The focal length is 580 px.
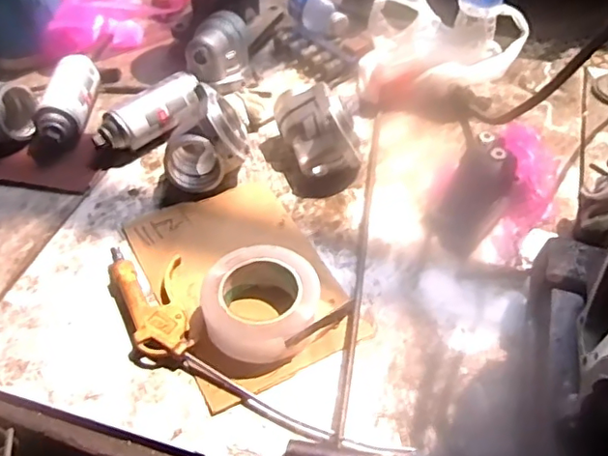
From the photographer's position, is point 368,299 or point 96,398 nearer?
point 96,398

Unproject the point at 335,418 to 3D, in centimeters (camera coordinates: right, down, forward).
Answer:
(3.0, 17.9, 52.9)

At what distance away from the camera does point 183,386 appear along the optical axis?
1.823ft

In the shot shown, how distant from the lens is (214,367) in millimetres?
566

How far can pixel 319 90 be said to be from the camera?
0.756 metres

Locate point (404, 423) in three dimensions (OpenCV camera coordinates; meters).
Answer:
(0.095, 0.186, 0.531)

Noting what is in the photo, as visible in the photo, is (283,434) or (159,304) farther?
(159,304)

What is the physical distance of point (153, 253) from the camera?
0.677 metres

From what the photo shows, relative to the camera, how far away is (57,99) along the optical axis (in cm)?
79.4

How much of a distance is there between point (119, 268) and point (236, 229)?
14.4cm

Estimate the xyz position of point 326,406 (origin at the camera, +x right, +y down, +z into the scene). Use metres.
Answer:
(0.022, 0.172, 0.542)

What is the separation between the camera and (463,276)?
64.9 cm

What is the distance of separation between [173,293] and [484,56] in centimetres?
57.9

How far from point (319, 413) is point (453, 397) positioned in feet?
0.436

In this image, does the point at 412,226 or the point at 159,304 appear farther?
the point at 412,226

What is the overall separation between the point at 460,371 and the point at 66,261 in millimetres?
450

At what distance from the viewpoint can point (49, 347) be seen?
1.923 ft

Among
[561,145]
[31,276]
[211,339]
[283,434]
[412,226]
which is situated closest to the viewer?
[283,434]

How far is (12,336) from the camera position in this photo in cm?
59.4

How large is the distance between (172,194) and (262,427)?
1.074 feet

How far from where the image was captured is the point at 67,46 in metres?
0.946

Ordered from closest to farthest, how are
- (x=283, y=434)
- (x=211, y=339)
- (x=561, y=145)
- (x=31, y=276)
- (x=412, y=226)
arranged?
(x=283, y=434), (x=211, y=339), (x=31, y=276), (x=412, y=226), (x=561, y=145)

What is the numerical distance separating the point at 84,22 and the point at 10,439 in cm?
65.4
